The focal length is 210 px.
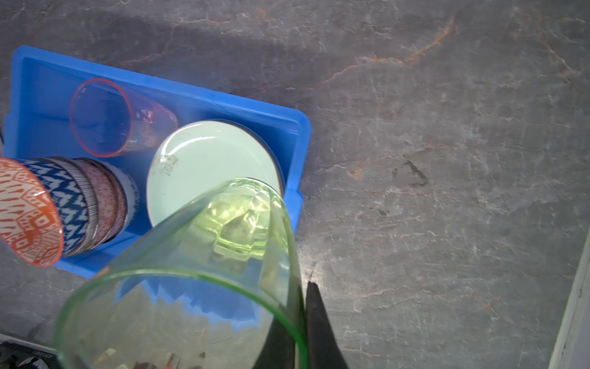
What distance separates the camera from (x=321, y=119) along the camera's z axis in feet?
0.98

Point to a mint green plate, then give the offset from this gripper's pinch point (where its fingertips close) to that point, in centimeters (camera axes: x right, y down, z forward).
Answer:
(204,163), offset (-13.2, -6.9, 19.8)

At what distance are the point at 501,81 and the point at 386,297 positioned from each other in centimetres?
31.9

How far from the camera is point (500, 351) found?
0.986ft

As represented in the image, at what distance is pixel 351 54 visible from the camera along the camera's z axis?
288 mm

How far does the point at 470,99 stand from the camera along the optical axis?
275 mm

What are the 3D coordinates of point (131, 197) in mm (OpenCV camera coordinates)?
(-237, 26, 292)

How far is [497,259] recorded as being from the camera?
28.9 centimetres

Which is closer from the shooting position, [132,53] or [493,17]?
[493,17]

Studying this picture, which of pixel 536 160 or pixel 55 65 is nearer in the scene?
pixel 55 65

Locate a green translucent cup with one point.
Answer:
(223, 230)

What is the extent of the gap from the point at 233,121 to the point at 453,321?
42.5 centimetres

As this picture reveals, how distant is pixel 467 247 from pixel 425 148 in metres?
0.14

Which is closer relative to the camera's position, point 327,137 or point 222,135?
point 222,135

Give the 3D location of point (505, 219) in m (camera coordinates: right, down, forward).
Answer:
(0.283, 0.054, 0.284)

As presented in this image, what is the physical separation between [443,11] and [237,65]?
0.29 meters

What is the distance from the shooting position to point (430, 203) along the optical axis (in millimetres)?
293

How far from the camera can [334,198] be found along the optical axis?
12.14 inches

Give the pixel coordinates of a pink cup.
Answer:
(105,117)

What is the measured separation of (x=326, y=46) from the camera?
0.29 meters
